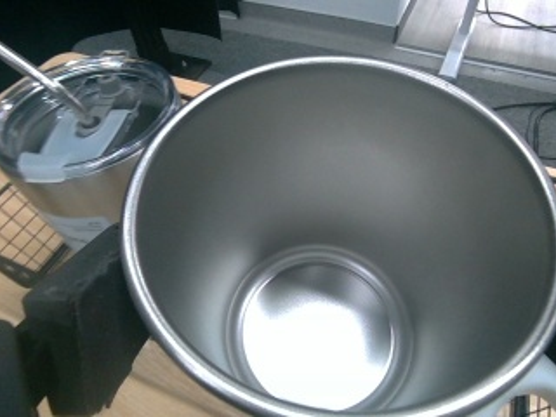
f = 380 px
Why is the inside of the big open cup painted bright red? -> It isn't red; it's silvery grey metal.
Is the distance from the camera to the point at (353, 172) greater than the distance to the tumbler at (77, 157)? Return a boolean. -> False
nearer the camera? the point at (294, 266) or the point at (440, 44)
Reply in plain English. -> Looking at the point at (294, 266) and the point at (440, 44), the camera sits closer to the point at (294, 266).
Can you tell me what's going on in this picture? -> A close-up view looks down into an empty stainless steel cup, with a lidded metal tumbler beside it and a dark gripper finger at the lower left.
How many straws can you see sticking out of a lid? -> There is one straw.
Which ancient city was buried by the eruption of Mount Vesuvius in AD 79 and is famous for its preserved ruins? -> Pompeii was buried by that eruption.
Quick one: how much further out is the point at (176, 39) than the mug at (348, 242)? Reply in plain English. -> The point at (176, 39) sits deeper in the scene than the mug at (348, 242), by 162.8 centimetres.
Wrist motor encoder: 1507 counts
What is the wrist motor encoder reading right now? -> 1507 counts
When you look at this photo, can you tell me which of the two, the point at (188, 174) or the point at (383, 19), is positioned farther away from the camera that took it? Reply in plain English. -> Given the point at (188, 174) and the point at (383, 19), the farther one from the lens is the point at (383, 19).
